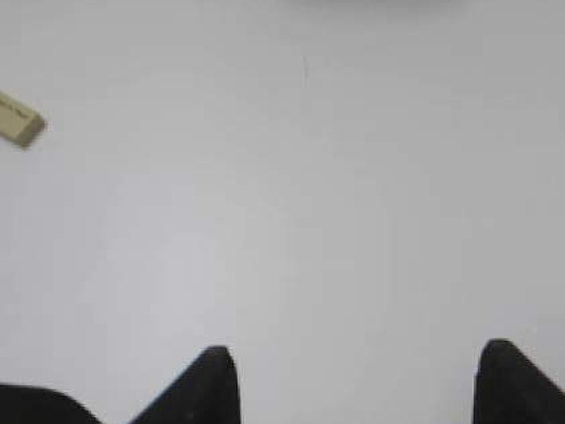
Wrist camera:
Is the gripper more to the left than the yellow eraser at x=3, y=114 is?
No.
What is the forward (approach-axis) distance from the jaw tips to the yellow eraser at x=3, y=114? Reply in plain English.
The axial distance from the jaws to the yellow eraser at x=3, y=114 is 28.6 cm.
